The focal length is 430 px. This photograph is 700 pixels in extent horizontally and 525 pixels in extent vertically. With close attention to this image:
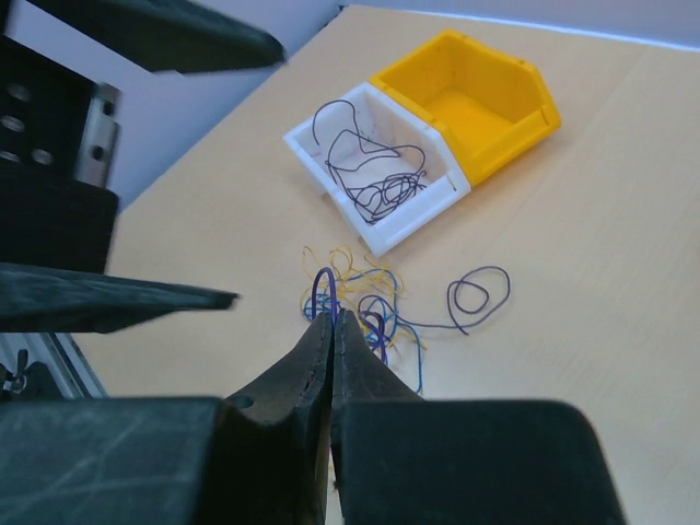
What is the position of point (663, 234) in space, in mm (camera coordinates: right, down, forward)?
(274, -27, 376)

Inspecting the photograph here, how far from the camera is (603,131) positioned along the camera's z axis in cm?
45.8

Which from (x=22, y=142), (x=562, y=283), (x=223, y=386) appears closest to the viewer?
(x=22, y=142)

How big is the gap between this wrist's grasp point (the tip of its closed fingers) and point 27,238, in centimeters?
12.0

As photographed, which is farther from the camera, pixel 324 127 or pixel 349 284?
pixel 324 127

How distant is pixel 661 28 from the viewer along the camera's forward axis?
19.47 inches

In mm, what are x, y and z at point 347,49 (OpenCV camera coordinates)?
(-8, -356, 710)

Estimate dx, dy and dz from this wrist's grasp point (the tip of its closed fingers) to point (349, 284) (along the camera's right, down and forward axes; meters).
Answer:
(0.002, 0.001, 0.304)

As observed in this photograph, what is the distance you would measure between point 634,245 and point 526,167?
137mm

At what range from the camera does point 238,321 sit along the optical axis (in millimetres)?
476

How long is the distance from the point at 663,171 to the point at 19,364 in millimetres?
766

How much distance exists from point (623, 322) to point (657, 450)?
97 mm

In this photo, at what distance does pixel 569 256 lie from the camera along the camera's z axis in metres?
0.394

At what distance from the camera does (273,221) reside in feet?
1.784

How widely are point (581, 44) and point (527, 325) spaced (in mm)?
399

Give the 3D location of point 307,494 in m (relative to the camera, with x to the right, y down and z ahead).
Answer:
(-0.007, 0.034, 0.063)

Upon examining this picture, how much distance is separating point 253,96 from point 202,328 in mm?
428

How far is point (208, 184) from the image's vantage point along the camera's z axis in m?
0.632

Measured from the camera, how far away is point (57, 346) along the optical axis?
54.6 cm

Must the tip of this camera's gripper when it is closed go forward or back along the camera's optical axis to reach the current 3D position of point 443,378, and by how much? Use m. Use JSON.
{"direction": "forward", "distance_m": 0.221}

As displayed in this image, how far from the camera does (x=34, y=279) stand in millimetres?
128

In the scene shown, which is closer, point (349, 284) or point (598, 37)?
point (349, 284)

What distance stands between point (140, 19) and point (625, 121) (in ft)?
1.583

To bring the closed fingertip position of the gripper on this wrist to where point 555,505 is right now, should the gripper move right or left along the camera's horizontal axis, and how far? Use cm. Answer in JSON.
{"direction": "right", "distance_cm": 1.9}

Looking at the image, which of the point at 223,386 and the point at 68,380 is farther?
the point at 68,380

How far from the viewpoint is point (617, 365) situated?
1.091ft

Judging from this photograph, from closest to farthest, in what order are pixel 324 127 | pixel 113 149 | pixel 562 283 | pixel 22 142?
pixel 22 142 → pixel 113 149 → pixel 562 283 → pixel 324 127
